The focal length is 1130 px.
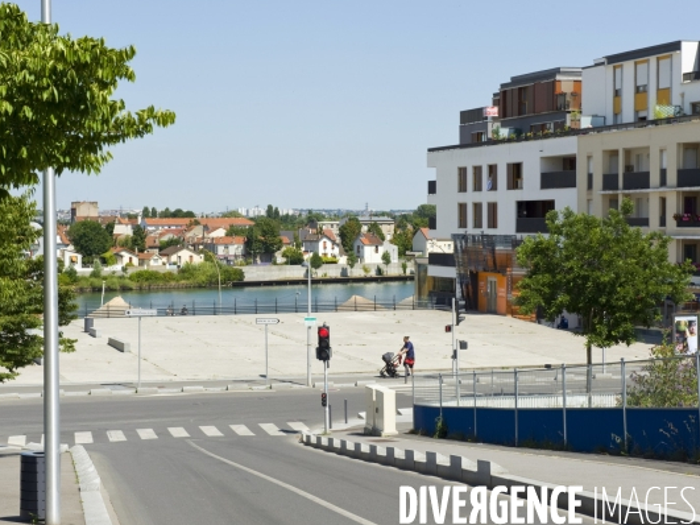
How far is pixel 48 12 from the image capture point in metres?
13.8

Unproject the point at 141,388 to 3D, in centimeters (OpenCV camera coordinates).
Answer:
(-842, 509, 4582)

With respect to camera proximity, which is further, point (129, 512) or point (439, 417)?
point (439, 417)

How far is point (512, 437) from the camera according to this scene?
83.5 ft

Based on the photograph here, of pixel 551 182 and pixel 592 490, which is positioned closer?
pixel 592 490

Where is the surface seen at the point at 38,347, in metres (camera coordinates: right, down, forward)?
(-7.99, 2.18, 29.10)

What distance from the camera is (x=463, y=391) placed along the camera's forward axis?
29.2 meters

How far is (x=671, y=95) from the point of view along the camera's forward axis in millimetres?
65179

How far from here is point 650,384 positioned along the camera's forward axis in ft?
64.3

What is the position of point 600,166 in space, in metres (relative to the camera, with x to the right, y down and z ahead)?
(14.09, -5.38, 63.82)

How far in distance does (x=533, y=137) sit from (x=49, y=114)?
61517 millimetres

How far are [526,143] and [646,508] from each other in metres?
58.8

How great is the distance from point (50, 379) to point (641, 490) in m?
7.48

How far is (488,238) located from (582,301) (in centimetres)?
3276

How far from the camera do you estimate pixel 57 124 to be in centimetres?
1024

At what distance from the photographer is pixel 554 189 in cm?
6772

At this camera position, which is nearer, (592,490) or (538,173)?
(592,490)

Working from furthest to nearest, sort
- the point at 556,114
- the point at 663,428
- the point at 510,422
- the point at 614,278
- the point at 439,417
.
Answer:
the point at 556,114
the point at 614,278
the point at 439,417
the point at 510,422
the point at 663,428

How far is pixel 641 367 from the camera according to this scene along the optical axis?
20.2 m

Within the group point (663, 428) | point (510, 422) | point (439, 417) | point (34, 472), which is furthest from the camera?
point (439, 417)

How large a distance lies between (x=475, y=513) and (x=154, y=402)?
96.2ft

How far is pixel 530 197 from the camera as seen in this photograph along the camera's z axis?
69532 millimetres

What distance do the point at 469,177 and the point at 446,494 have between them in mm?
60602
